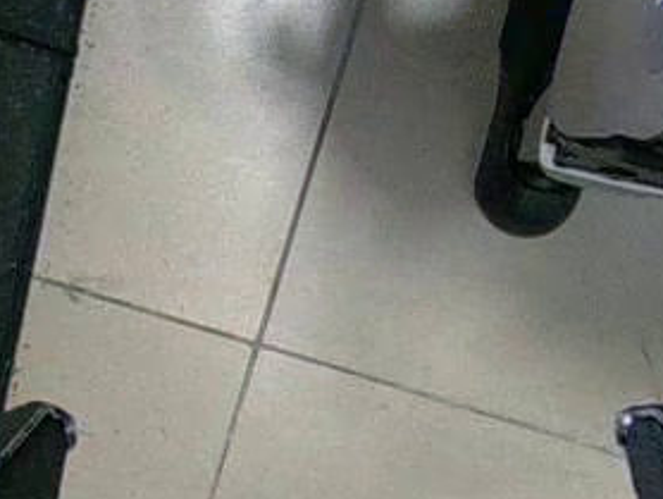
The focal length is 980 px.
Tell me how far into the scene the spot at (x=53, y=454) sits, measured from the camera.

Somewhere near 10.2 centimetres.

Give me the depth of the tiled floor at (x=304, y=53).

The camera is 58.4 centimetres from the tiled floor at (x=304, y=53).

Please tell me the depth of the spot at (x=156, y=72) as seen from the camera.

59.0 centimetres, roughly.

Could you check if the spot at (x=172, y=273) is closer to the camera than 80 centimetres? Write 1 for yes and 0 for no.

1

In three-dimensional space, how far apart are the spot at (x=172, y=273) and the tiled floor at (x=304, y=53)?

Just about 16.0 centimetres.

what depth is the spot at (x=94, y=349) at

63.8 centimetres, roughly.

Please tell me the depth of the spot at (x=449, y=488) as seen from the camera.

Somewhere near 65.5 centimetres.

